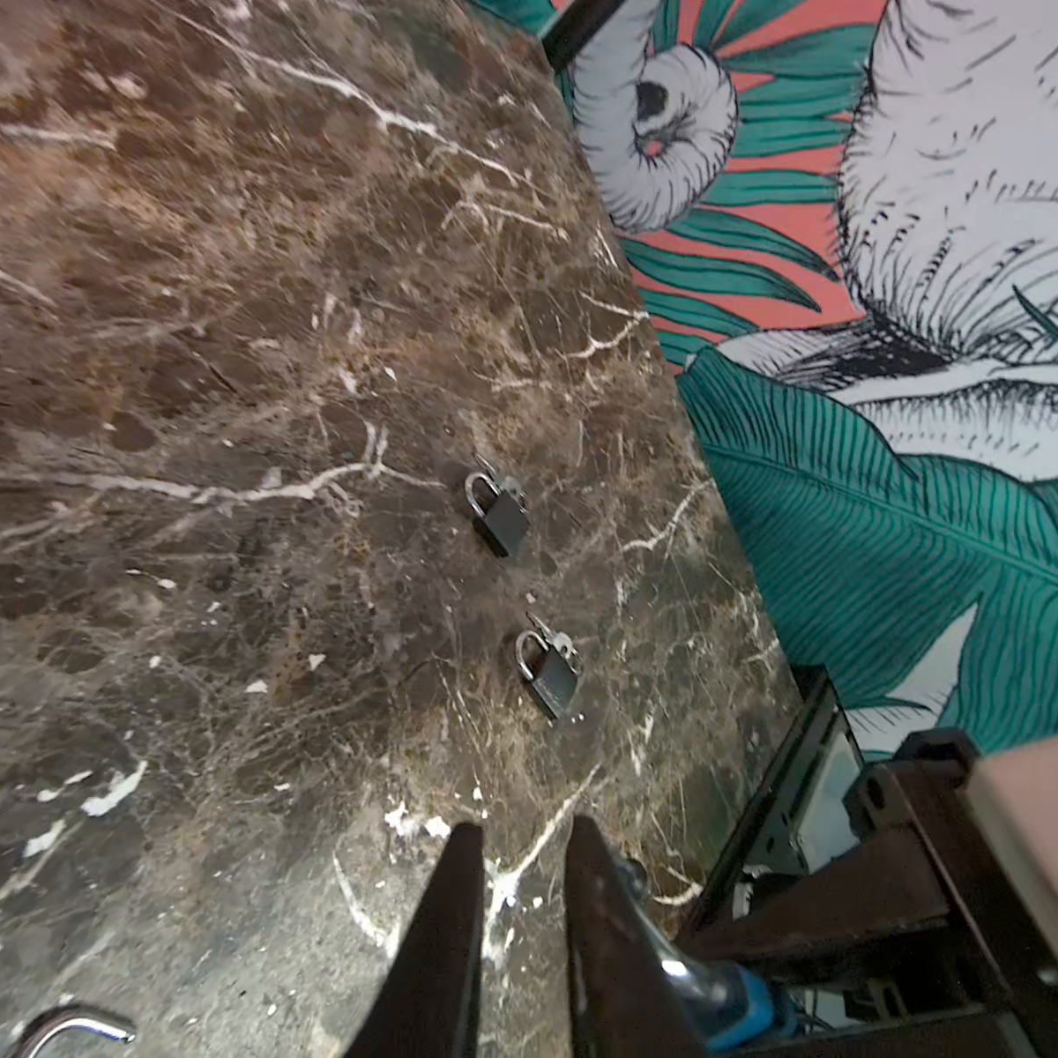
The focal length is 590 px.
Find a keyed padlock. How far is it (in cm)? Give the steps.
Location: (555, 677)
Endpoints: (527, 630), (572, 696)
Size in pixels = sqrt((572 - 527)^2 + (696 - 630)^2) = 80 px
Physical size: about 4.7 cm
Distance from the camera = focal length * physical size / size in pixels = 590 * 4.7 / 80 = 34.7 cm
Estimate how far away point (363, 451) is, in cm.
32.7
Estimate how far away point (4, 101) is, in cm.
25.1
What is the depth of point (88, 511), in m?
0.230
